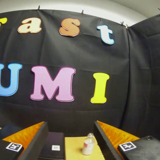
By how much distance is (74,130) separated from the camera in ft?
2.575

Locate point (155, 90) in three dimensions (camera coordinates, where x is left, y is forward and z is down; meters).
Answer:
(-0.677, 0.709, 0.104)

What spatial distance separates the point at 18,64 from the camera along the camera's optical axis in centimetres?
68.5

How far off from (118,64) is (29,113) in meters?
0.940

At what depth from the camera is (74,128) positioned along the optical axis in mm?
784

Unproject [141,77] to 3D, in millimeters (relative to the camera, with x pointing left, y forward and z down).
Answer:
(-599, 849, -33)

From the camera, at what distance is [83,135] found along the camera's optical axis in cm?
80.6

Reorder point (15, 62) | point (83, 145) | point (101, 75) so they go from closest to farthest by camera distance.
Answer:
point (83, 145) < point (15, 62) < point (101, 75)

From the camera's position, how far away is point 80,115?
803 millimetres

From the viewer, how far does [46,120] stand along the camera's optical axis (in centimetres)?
72.5

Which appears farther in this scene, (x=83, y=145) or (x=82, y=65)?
(x=82, y=65)

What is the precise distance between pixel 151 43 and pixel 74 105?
1.002 meters

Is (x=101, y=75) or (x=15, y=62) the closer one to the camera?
(x=15, y=62)

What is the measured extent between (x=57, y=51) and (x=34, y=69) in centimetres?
25.1

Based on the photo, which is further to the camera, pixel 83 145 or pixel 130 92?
pixel 130 92

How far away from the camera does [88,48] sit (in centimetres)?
84.0

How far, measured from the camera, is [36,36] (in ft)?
2.382

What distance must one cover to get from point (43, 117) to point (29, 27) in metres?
0.913

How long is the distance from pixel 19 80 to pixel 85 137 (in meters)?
0.735

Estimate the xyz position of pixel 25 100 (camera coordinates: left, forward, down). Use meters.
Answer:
(0.422, 0.692, 0.186)

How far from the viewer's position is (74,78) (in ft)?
2.625

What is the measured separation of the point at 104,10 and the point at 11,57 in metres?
1.213

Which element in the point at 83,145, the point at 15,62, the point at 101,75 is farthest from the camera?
the point at 101,75
